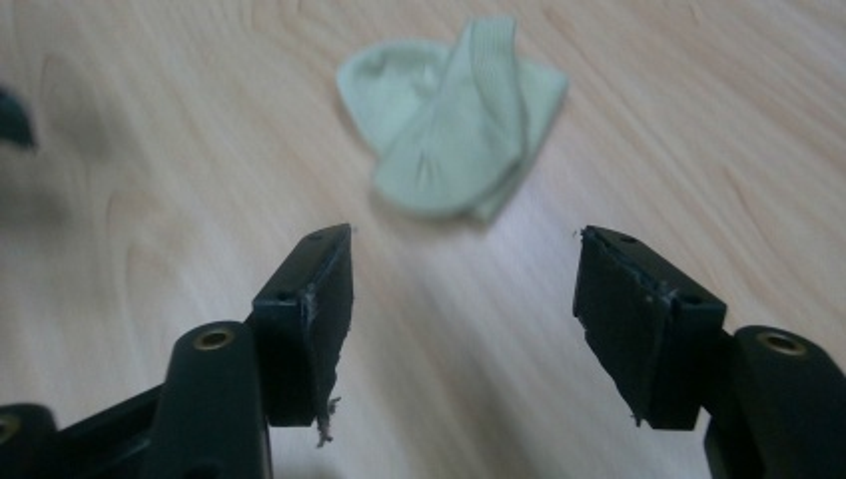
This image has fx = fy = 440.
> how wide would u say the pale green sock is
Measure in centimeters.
8.8 cm
